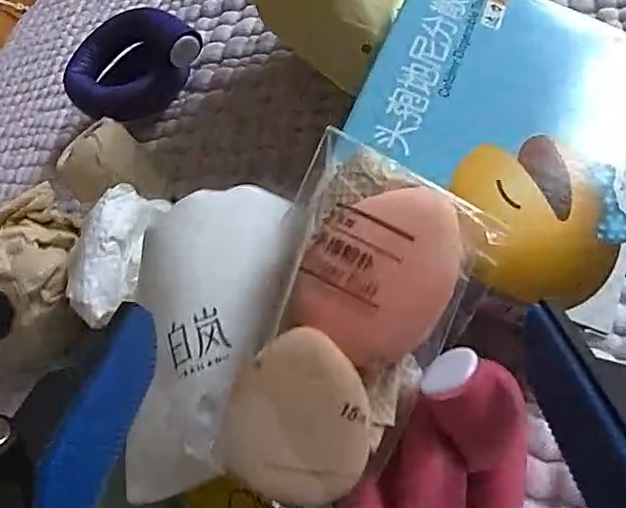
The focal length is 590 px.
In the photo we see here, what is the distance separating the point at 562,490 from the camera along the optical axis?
133mm

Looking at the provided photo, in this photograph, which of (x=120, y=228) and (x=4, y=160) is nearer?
(x=120, y=228)

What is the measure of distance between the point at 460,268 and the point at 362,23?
0.084m

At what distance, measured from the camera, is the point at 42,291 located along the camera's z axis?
19.2 cm

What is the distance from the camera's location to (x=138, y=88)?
0.832 feet

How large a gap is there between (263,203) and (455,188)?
0.164 feet

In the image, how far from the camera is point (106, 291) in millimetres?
172

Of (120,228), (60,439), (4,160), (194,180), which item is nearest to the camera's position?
(60,439)

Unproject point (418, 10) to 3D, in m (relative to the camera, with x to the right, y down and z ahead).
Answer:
(0.028, -0.064, 0.145)

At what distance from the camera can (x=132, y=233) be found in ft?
0.593

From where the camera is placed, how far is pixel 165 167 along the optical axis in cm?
25.3

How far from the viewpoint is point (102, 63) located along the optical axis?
0.892ft

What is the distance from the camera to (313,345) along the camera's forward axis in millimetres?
113

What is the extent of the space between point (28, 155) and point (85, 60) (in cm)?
9.2

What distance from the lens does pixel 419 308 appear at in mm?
113

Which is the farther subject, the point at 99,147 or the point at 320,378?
the point at 99,147

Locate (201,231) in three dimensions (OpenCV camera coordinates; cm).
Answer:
(-2.9, -0.6, 15.0)

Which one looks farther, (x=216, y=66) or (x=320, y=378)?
(x=216, y=66)

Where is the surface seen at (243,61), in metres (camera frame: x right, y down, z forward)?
(-0.033, -0.088, 0.260)

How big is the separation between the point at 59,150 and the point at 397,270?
10.32 inches

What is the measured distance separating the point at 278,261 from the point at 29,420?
0.073 m

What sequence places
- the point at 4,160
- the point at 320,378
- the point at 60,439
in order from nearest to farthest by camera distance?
the point at 60,439, the point at 320,378, the point at 4,160
